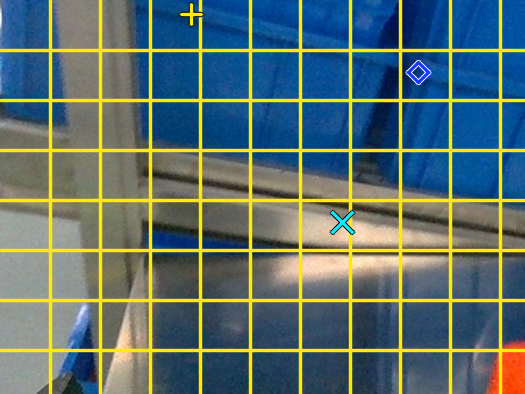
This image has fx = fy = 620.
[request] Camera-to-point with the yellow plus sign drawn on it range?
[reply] Approximately 0.724 meters.
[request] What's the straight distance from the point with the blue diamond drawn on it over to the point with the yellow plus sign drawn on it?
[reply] ~0.267 meters
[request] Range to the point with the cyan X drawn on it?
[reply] Depth: 0.706 meters.
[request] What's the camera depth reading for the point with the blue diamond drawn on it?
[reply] Roughly 0.719 meters from the viewpoint.
